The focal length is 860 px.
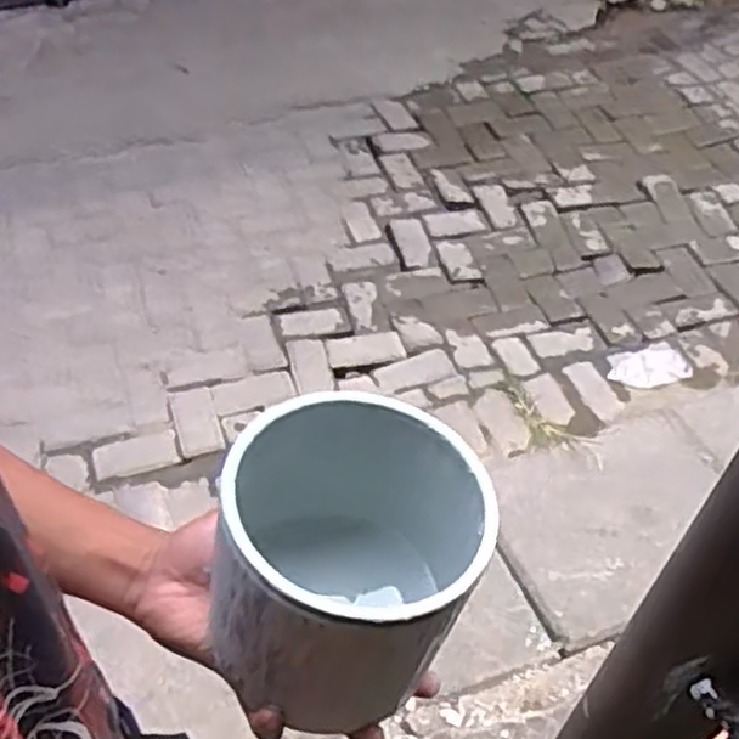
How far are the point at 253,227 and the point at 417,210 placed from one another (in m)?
0.51

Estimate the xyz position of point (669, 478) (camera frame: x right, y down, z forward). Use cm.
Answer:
(70.9, 25.9, 205.7)

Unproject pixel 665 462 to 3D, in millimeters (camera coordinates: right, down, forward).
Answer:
(715, 227, 2104)

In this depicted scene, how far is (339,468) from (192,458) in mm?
1703

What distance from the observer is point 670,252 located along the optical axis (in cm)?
267.0

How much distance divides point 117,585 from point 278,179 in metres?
2.46

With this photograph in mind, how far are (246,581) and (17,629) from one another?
0.312 ft

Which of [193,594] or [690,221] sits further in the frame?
[690,221]

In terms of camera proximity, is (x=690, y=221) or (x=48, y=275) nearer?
(x=48, y=275)

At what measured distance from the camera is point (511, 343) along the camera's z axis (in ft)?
7.86

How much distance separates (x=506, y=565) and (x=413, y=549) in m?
1.44

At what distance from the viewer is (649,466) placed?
82.41 inches

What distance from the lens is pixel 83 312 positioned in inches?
94.85

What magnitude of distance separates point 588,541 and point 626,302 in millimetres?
855

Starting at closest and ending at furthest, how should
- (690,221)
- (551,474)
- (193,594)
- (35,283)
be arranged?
(193,594)
(551,474)
(35,283)
(690,221)

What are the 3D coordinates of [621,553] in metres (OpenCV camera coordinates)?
(0.563, 0.412, 1.919)

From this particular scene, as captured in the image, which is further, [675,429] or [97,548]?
[675,429]

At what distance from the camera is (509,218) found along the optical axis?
2703mm

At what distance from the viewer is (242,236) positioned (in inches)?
104.33

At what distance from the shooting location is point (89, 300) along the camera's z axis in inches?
95.73

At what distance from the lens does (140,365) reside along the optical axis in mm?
2263

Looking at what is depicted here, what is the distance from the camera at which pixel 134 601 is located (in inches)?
19.09

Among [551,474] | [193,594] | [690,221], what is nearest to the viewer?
[193,594]
